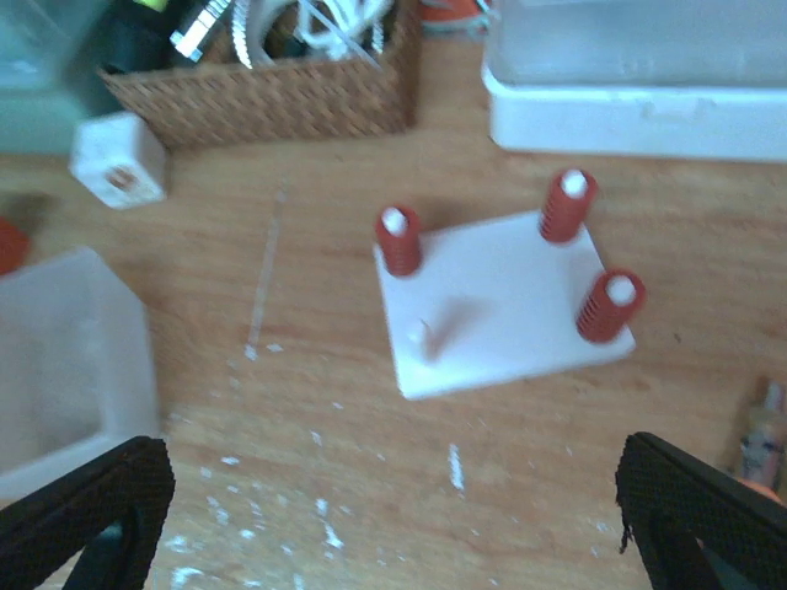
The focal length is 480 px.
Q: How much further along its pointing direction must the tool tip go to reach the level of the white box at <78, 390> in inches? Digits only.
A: 8.6
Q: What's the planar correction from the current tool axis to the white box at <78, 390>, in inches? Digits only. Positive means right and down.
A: (-9.7, 6.3)
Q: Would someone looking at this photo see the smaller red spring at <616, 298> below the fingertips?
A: no
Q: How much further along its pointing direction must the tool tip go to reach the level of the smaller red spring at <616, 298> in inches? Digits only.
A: 6.9
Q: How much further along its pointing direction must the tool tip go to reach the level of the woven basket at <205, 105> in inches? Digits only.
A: 14.4
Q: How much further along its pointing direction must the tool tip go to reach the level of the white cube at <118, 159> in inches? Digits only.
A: 13.0
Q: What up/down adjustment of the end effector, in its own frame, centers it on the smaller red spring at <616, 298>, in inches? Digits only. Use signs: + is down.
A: 2.1
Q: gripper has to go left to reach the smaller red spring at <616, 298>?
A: no
